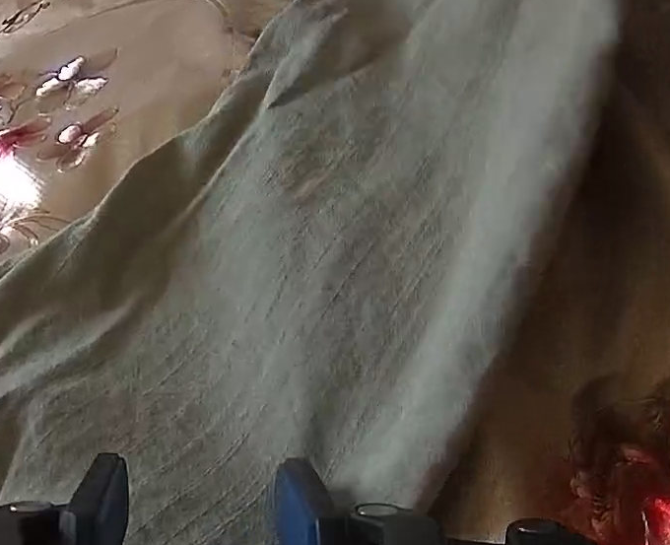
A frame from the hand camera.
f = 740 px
How far is the spot @ column 211, row 247 from where the picture was taken? Answer: Roughly 21.7 cm.
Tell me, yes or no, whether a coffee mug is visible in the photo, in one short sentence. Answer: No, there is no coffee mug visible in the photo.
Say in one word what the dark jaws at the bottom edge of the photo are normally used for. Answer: Gripping
From where this photo was taken, how far away is the spot at pixel column 15, row 473? Answer: I'd estimate 17.7 cm.
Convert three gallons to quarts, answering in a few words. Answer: 12 quarts
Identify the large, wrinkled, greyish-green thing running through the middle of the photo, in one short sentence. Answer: It is a piece of fabric, probably a garment.
Is the spot at pixel column 609, row 301 or is the spot at pixel column 245, row 510 the farther one from the camera? Answer: The spot at pixel column 609, row 301, I'd say.
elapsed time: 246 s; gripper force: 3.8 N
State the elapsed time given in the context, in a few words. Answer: 246 s
